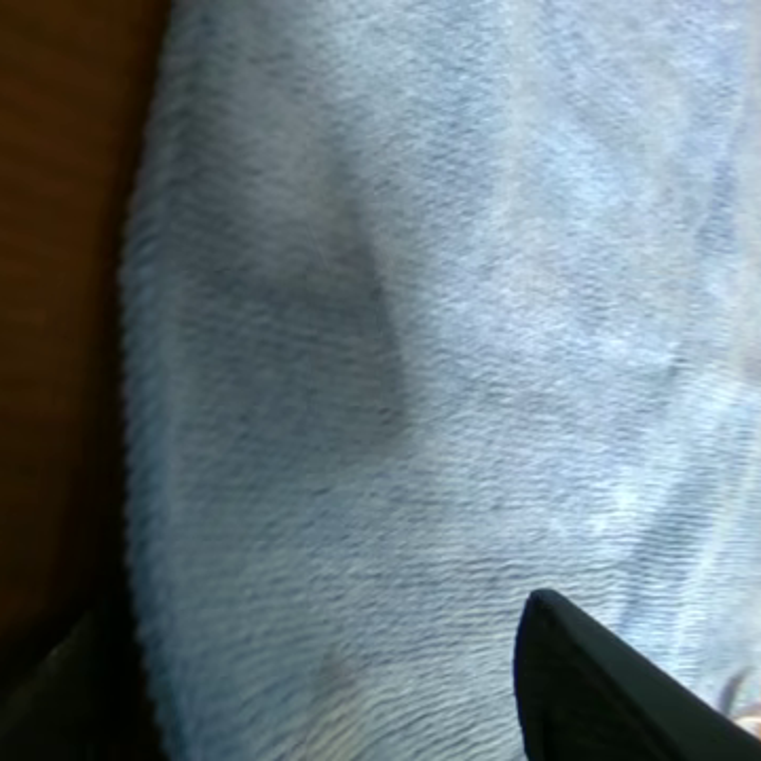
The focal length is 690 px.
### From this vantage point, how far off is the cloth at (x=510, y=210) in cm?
13.3

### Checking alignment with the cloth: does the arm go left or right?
right

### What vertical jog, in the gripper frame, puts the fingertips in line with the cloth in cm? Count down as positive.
-4.4

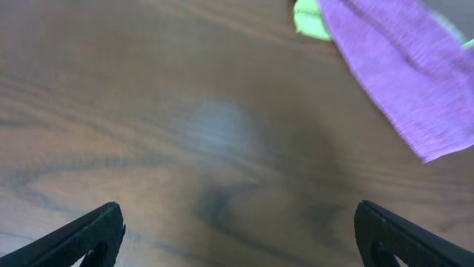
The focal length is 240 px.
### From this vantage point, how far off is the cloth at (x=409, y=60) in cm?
31.6

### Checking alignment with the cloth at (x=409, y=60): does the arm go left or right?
right

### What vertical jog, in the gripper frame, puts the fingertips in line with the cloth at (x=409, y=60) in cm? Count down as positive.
-2.7

